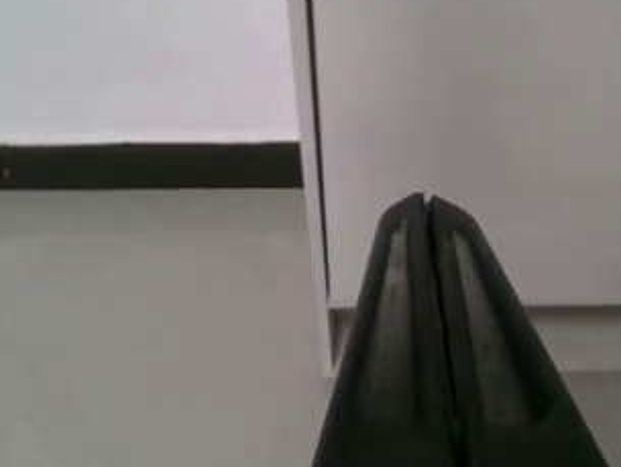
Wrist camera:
Operator: Does the spot at pixel <263, 202> appear deeper in the image than the spot at pixel <334, 194>?
1) Yes
2) No
Robot: 1) Yes
Operator: Does the spot at pixel <222, 266> appear deeper in the image than the spot at pixel <318, 54>?
1) Yes
2) No
Robot: 1) Yes
Operator: Does the spot at pixel <398, 137> appear deeper in the image than the spot at pixel <7, 237>?
1) No
2) Yes
Robot: 1) No
Operator: What distance separates the spot at pixel <375, 143> from the camera?
1) 54 mm
2) 101 mm
3) 361 mm
4) 191 mm
Robot: 3) 361 mm
Operator: Estimate the true distance between the spot at pixel <318, 54> and the spot at pixel <222, 266>.
1) 1433 mm
2) 363 mm
3) 721 mm
Robot: 2) 363 mm
Operator: What is the direct line distance between the spot at pixel <263, 202> and the spot at pixel <334, 194>?
1) 301 mm
2) 168 mm
Robot: 1) 301 mm
